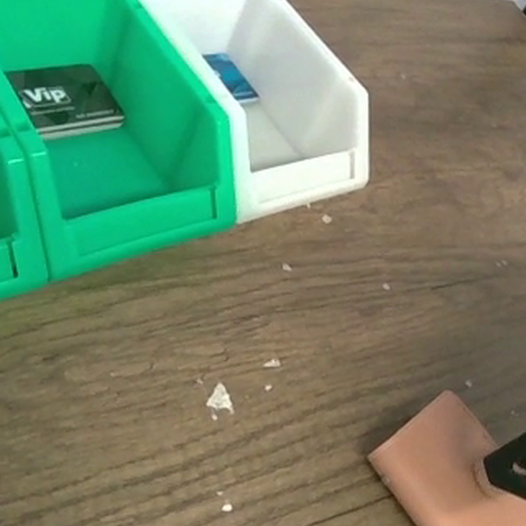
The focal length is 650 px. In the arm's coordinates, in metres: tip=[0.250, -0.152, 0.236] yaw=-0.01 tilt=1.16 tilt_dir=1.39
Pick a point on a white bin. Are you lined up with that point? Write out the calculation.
White bin: pixel (308, 143)
Where the gripper would land, going straight down: below the picture
Gap right in the picture ~ 0.106 m
Gap up in the picture ~ 0.349 m
Picture right, in the arm's axes = (cos(yaw), sin(yaw)) = (cos(-0.01), sin(-0.01)) = (1.000, -0.010)
Picture up, in the arm's axes = (-sin(yaw), cos(yaw)) = (0.010, 1.000)
Move = gap right * picture right + gap up * picture up = 0.106 * (1.000, -0.010) + 0.349 * (0.010, 1.000) = (0.109, 0.348) m
New position = tip + move = (0.250, -0.152) + (0.109, 0.348) = (0.359, 0.196) m
Length of the move = sqrt(0.109**2 + 0.348**2) = 0.365 m
Lined up (within 0.02 m)? 0.365 >= 0.02, so no
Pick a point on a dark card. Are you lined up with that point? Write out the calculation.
Dark card: pixel (66, 99)
Where the gripper would land, going straight down: below the picture
Gap right in the picture ~ -0.069 m
Gap up in the picture ~ 0.324 m
Picture right, in the arm's axes = (cos(yaw), sin(yaw)) = (cos(-0.01), sin(-0.01)) = (1.000, -0.010)
Picture up, in the arm's axes = (-sin(yaw), cos(yaw)) = (0.010, 1.000)
Move = gap right * picture right + gap up * picture up = -0.069 * (1.000, -0.010) + 0.324 * (0.010, 1.000) = (-0.066, 0.325) m
New position = tip + move = (0.250, -0.152) + (-0.066, 0.325) = (0.184, 0.173) m
Length of the move = sqrt((-0.066)**2 + 0.325**2) = 0.332 m
Lined up (within 0.02 m)? 0.332 >= 0.02, so no
